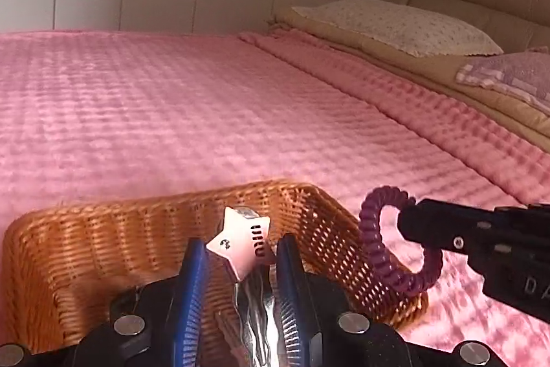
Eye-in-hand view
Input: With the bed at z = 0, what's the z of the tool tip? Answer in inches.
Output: 6.4 inches.
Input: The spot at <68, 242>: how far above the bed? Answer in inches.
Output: 1.4 inches.
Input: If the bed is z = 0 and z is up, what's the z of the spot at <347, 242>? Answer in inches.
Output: 1.8 inches.
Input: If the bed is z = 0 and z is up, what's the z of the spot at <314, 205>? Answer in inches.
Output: 2.0 inches.
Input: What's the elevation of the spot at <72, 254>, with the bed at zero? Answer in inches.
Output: 0.9 inches.
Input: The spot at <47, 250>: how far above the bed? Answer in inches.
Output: 1.3 inches.
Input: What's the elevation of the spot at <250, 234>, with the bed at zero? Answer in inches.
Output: 6.7 inches.
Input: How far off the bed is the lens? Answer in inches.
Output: 9.8 inches.
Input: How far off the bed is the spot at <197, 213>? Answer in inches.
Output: 1.8 inches.
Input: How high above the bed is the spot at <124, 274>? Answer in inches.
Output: 0.0 inches.
